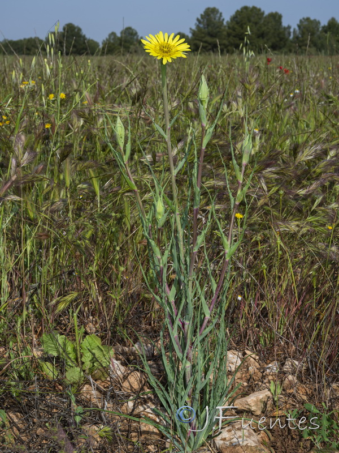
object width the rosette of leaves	89 millimetres
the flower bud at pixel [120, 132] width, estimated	9 millimetres
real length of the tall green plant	474 millimetres
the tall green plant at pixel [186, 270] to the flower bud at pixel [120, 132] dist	188 millimetres
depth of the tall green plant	774 millimetres
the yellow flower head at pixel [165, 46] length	49 millimetres
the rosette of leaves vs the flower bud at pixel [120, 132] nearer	The flower bud
